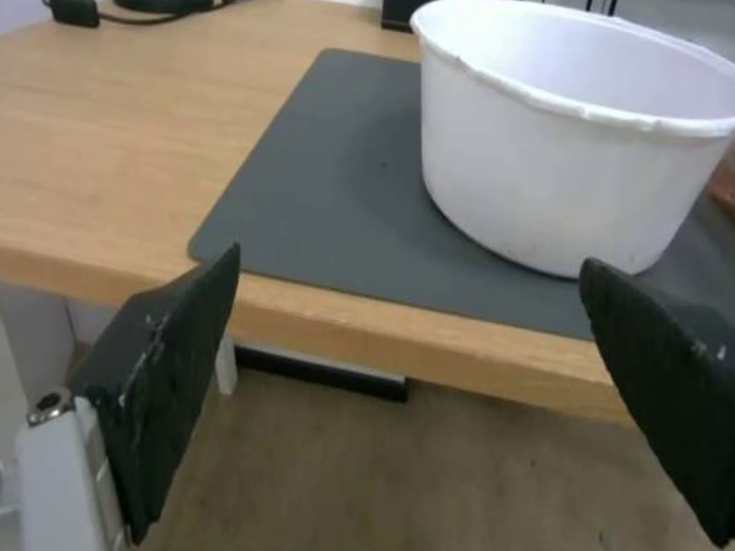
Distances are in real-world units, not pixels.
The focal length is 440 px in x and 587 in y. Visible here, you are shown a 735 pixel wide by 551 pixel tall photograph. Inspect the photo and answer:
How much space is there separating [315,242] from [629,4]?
2.992m

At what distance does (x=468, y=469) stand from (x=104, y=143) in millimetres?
982

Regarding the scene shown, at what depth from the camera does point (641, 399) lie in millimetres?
99

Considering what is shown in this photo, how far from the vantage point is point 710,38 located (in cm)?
253.7

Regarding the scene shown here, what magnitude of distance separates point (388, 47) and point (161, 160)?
1.196ft

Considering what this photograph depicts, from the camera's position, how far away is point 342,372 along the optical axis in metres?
1.223

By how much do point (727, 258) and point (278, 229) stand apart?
0.324 metres

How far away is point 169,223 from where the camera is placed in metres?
0.298

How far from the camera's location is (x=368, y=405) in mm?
1217

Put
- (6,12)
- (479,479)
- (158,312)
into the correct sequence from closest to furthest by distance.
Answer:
(158,312)
(6,12)
(479,479)

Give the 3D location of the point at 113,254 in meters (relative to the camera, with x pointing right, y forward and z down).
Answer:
(-0.158, 0.275, -0.010)

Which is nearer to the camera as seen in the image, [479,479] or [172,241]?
[172,241]

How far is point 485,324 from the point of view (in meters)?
0.259

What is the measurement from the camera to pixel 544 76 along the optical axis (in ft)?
1.299

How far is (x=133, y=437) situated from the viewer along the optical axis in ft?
0.257

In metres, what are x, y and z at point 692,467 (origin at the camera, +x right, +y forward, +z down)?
(0.063, 0.084, 0.028)

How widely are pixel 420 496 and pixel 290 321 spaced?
88.0 cm

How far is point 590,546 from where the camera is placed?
98.9 centimetres

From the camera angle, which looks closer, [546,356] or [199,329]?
[199,329]

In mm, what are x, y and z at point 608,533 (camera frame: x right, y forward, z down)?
(565, 1017, 454)

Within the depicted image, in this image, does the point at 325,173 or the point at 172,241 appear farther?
the point at 325,173

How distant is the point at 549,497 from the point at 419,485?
1.047 feet

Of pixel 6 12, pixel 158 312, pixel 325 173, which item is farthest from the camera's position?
pixel 6 12
